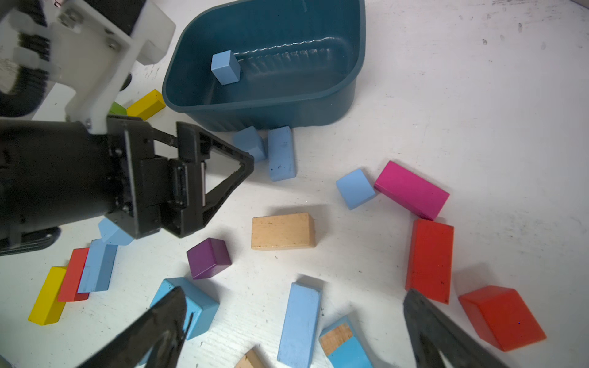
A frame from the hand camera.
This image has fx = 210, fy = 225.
How far is the yellow brick at (144, 109) from the tool's pointing line, up or down, in the wrist camera image? -> 0.038m up.
Estimate how far the blue brick at (356, 190) sits to the left or right of the gripper tips. -> 0.061m to the right.
what's the forward distance to the yellow brick at (144, 109) from the fingertips along the gripper's axis -> 0.287m.
Give the horizontal offset in the image from the fingertips to the purple cube. -> 0.088m to the left.
What's the remaining forward stroke to the purple cube? -> 0.092m.
Depth estimate for the blue brick at (356, 190), please. -> 0.212m.
